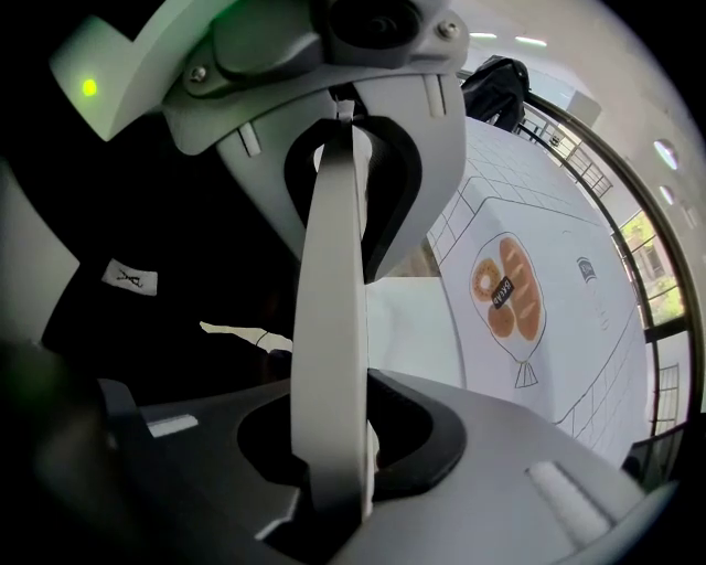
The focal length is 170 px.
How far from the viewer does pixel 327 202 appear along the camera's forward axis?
0.082 meters

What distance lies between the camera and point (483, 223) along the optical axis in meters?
0.198

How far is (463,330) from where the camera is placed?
10.73 inches

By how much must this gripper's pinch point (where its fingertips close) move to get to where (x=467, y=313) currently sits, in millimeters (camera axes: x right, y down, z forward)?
(211, -2, 156)

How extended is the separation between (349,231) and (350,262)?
17mm

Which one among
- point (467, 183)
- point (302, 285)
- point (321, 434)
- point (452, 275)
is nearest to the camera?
point (321, 434)

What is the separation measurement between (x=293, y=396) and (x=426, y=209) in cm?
8.8

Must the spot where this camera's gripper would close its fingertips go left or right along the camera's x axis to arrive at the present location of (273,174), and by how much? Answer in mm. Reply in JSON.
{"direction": "left", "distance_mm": 23}

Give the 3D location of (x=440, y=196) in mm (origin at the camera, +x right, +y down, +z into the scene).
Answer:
(37, -38, 61)

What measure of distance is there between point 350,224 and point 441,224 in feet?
1.040

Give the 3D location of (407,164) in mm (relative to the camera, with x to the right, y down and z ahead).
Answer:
(19, -43, 50)

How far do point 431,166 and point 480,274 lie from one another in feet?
0.787

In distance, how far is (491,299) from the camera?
0.656 ft

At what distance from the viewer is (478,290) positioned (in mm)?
228

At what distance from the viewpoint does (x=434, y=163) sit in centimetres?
4.9

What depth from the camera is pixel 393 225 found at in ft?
0.232

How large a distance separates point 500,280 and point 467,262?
0.255 ft

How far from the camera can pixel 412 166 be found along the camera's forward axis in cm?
5.0

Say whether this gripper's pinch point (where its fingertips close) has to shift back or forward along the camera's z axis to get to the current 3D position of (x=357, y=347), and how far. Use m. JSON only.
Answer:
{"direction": "back", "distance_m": 0.053}

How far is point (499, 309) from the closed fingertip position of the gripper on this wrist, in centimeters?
22.3

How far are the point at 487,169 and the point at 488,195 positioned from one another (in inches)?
3.39

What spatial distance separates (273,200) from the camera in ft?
0.201

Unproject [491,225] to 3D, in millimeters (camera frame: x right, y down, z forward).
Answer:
(191, -83, 184)

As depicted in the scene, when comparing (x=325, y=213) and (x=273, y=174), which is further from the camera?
(x=325, y=213)

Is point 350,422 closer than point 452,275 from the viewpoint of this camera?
Yes

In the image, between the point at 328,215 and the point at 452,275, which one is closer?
the point at 328,215

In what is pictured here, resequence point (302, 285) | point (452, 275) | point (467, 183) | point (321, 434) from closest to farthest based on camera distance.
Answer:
point (321, 434) → point (302, 285) → point (467, 183) → point (452, 275)
